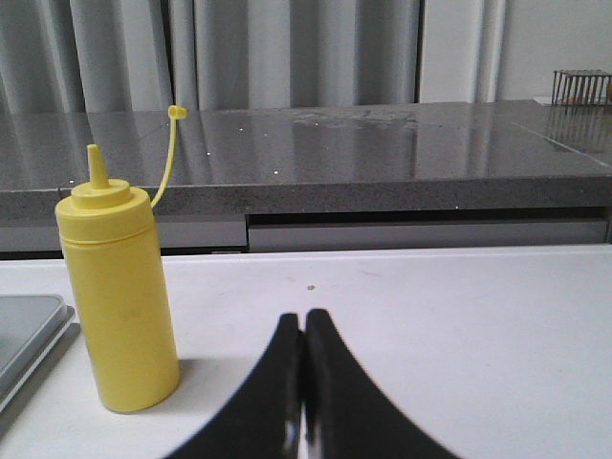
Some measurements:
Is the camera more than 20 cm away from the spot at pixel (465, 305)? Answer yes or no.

Yes

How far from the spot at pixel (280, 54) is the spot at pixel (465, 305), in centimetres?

About 83.8 cm

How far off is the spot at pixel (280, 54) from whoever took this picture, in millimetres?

About 1134 mm

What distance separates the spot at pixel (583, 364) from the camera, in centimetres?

About 39.6 cm

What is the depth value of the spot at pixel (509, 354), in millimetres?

About 411 mm

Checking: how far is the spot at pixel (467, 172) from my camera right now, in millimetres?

About 593 mm

